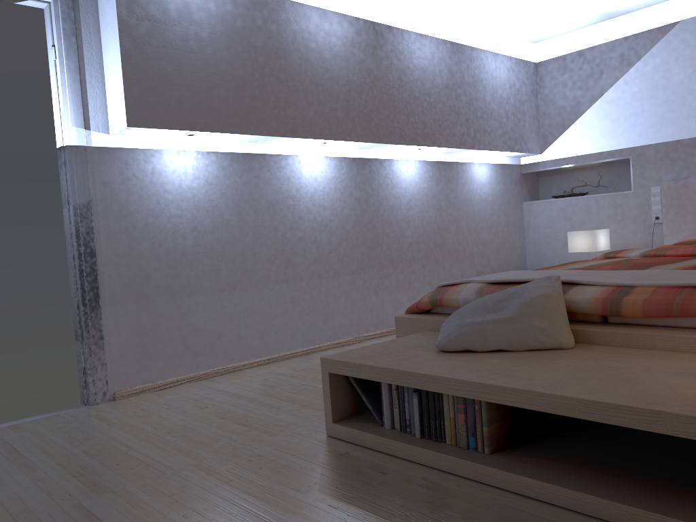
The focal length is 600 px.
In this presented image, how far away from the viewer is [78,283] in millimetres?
3017

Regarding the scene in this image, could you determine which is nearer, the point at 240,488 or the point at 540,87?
the point at 240,488

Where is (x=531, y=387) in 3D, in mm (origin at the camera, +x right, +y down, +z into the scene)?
(505, 349, 1660)

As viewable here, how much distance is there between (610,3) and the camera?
461 centimetres

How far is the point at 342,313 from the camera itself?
418 centimetres

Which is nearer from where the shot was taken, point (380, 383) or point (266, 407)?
point (380, 383)

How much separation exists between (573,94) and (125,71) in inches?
153

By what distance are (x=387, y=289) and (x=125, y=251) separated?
6.48ft

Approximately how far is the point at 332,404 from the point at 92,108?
1.98 m

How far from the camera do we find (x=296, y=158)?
12.9ft

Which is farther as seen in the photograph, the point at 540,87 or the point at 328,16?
the point at 540,87

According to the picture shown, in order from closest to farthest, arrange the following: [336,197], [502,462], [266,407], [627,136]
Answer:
[502,462]
[266,407]
[336,197]
[627,136]

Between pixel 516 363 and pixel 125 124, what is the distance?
85.8 inches

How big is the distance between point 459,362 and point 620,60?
4.00 metres

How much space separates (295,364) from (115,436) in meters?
1.34

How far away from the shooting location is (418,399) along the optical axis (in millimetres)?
2038

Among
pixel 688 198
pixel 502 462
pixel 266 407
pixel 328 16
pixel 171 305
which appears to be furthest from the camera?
pixel 688 198

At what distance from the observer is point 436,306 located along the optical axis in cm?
282

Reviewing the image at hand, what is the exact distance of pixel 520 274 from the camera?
9.33ft

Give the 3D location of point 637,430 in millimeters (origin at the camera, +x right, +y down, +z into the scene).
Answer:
(943, 553, 1966)

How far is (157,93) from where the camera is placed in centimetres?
307

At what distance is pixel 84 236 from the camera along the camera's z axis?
9.92 feet

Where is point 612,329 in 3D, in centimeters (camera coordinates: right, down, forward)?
(94, 24, 214)
